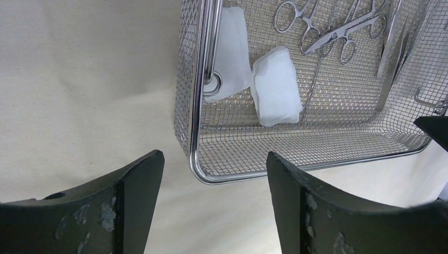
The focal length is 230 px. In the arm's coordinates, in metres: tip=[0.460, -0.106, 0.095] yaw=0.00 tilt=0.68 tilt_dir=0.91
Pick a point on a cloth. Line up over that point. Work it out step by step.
Cloth: at (274, 89)
Spot straight below the gripper: (180, 120)
Offset right in the image ≈ 0.092 m
Offset up in the image ≈ 0.025 m
Image right, in the arm's axes = (cos(yaw), sin(yaw)) = (cos(0.00), sin(0.00)) = (1.000, 0.000)
Image up, in the arm's axes = (-sin(yaw), cos(yaw)) = (0.000, 1.000)
Move = offset right * image right + offset up * image up = 0.092 * (1.000, 0.000) + 0.025 * (0.000, 1.000) = (0.092, 0.025) m
Target = tip + move = (0.460, -0.106) + (0.092, 0.025) = (0.552, -0.081) m
Distance to move = sqrt(0.092^2 + 0.025^2) = 0.095 m
Lined up before the move (within 0.02 m)? 0.095 >= 0.02, so no
